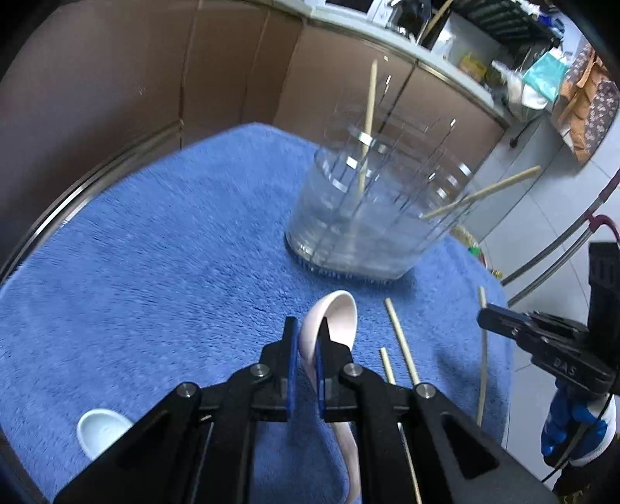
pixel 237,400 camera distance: 0.064 m
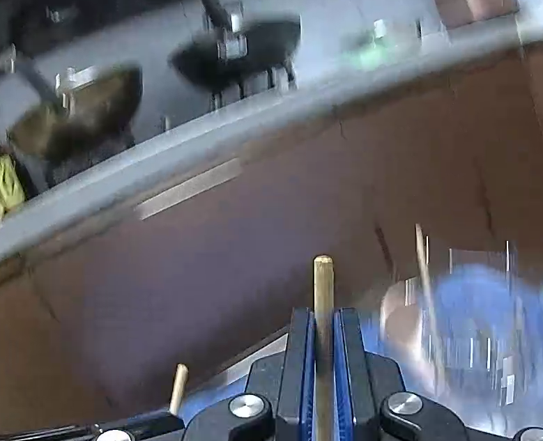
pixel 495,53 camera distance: 0.867 m
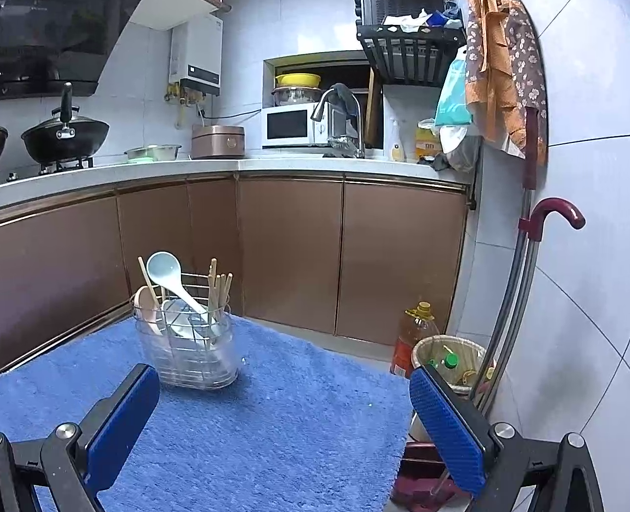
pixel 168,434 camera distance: 0.296 m
